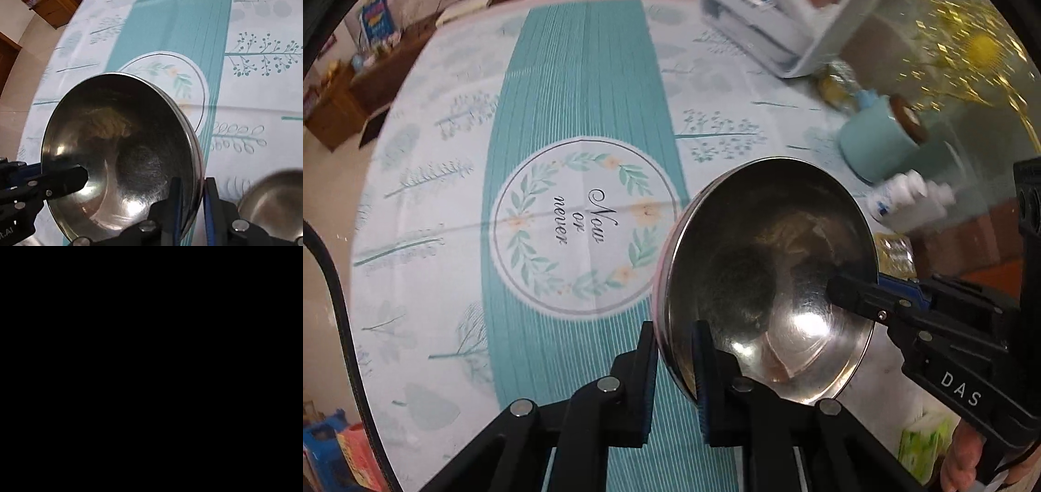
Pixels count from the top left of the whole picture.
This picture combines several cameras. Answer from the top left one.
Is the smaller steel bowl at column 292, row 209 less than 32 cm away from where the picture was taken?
yep
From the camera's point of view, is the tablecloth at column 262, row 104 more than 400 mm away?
nope
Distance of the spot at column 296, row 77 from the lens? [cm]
Depth: 23.0 cm.
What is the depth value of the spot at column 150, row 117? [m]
0.142 m or so.
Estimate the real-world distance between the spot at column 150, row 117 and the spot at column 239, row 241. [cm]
Somewhere around 9.4 cm.
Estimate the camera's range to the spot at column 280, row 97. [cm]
About 23.5 cm.
